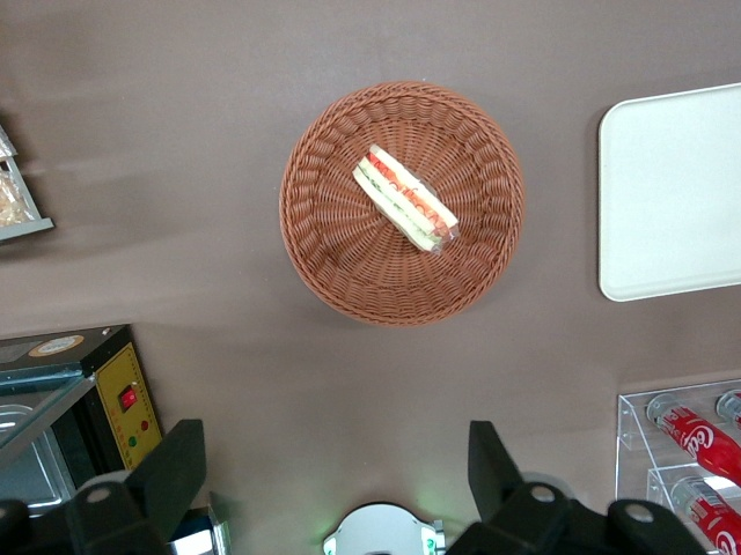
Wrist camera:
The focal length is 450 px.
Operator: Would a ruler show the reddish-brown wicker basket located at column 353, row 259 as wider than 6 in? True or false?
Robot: True
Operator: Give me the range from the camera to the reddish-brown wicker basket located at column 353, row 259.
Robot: 599 mm or so.
